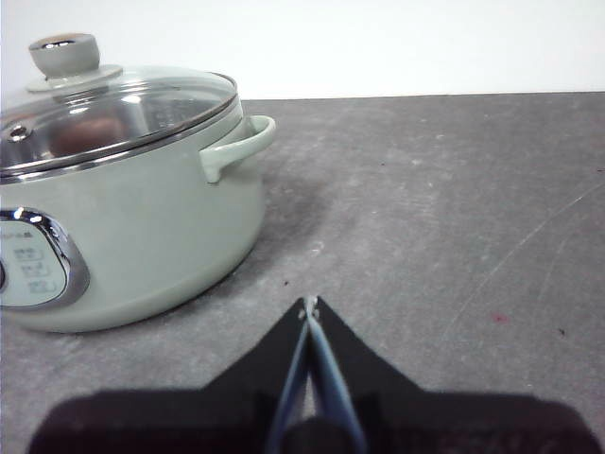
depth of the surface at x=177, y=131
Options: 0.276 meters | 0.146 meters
0.276 meters
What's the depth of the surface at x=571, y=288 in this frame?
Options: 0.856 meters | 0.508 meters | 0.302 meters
0.302 meters
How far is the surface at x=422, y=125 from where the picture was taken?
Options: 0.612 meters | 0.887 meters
0.612 meters
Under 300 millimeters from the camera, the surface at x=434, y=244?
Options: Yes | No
No
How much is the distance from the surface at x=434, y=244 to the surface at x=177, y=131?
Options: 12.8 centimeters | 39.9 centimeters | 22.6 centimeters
22.6 centimeters
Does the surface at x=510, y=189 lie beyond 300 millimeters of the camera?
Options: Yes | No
Yes
